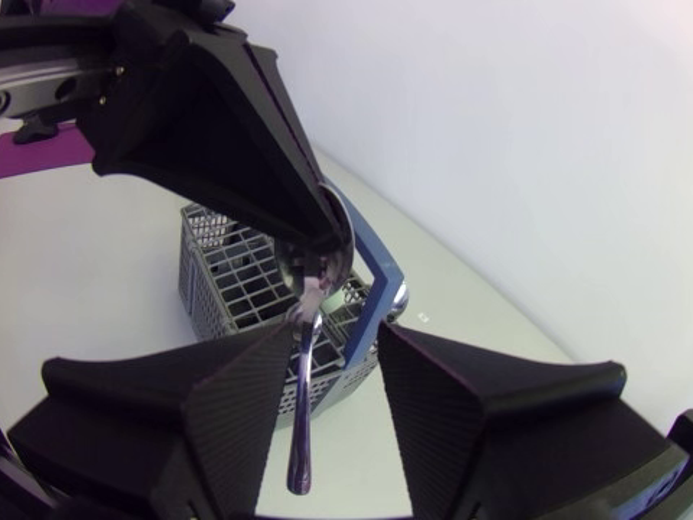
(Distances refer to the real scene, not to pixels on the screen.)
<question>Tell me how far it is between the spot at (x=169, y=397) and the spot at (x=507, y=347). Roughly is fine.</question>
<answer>approx 61 cm</answer>
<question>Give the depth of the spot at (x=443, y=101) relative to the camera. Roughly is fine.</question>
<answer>Maybe 68 cm.</answer>
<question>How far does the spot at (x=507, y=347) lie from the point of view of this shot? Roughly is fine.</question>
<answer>54 cm.</answer>
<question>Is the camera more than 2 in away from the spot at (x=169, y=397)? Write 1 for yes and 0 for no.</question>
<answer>0</answer>
